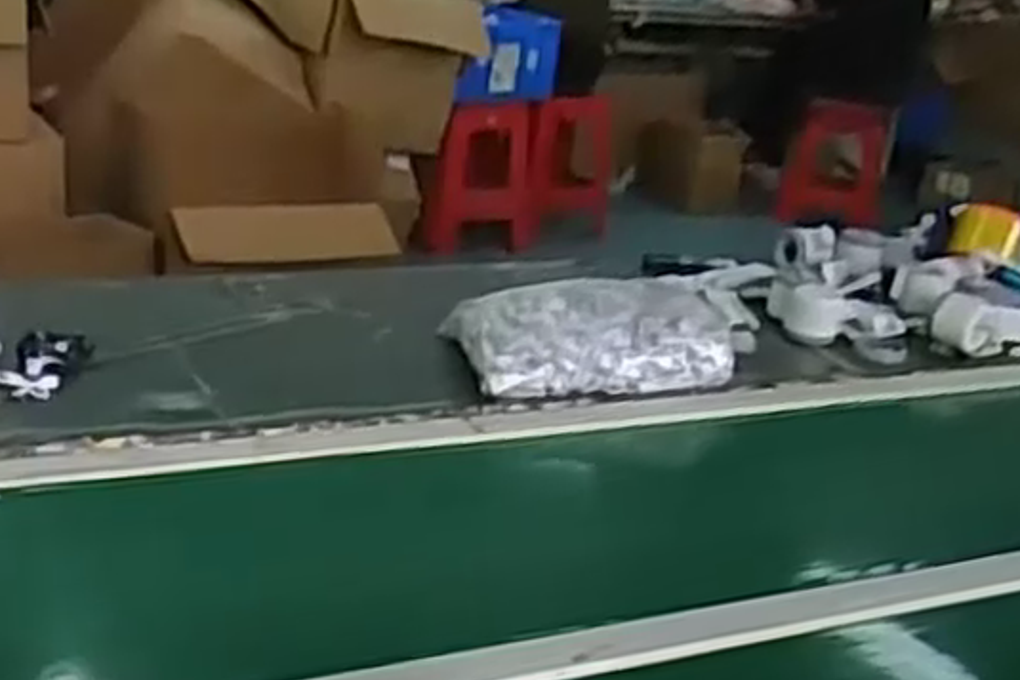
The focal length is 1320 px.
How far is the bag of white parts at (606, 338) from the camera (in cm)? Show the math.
Opposite edges: (440, 335), (728, 324)
Physical size ≈ 28.5 cm
Size in the image = √((728 − 440)² + (335 − 324)²) = 288 px
Distance from the camera = focal length × physical size / size in the image = 1320 × 28.5 / 288 = 130.6 cm
